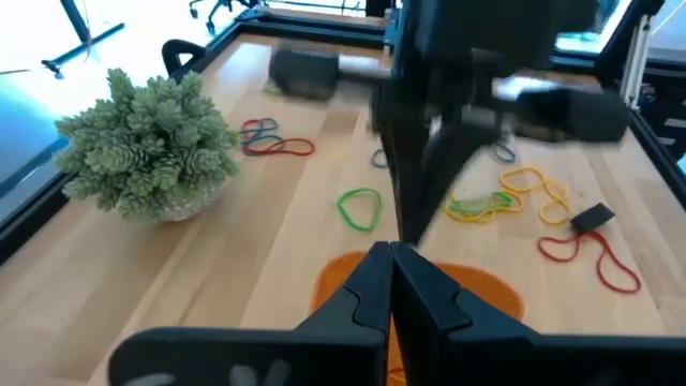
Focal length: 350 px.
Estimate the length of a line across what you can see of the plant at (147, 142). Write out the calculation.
Actual size ≈ 12.8 cm
Edges: (143, 219), (151, 78)
Apparent size = √((151 − 143)² + (219 − 78)²) = 141 px
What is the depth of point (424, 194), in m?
0.197
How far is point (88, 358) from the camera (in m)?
0.271
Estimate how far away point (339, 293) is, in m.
0.071
